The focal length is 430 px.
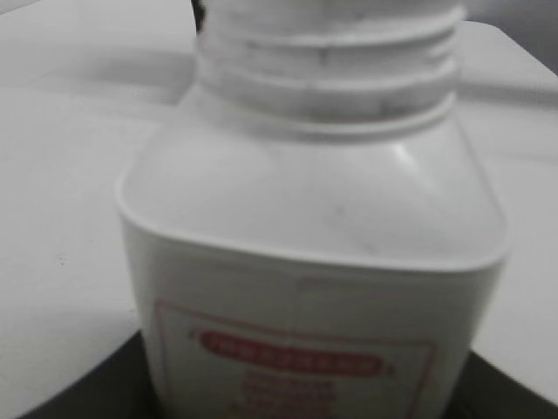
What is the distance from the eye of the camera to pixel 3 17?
1.491 feet

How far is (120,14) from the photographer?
18.88 inches

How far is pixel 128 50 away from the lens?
0.376 meters

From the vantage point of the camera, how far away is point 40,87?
29.8 centimetres

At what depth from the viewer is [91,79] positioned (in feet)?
1.035

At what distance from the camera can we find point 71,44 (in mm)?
382

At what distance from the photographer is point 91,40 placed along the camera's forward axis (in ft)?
1.303
